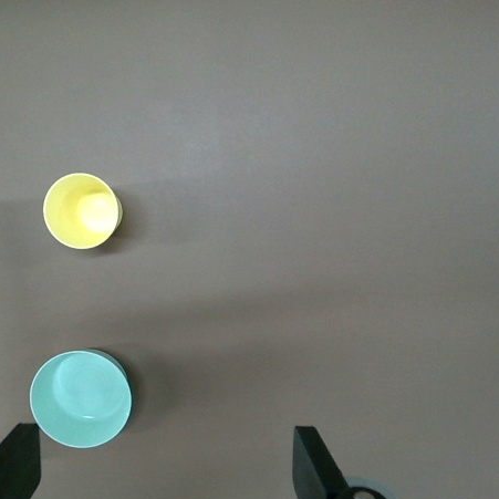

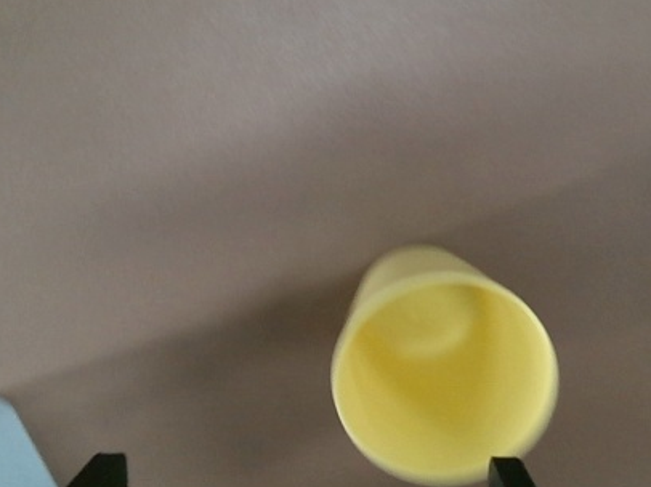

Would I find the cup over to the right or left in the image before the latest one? Left.
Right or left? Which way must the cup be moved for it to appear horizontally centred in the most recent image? Left.
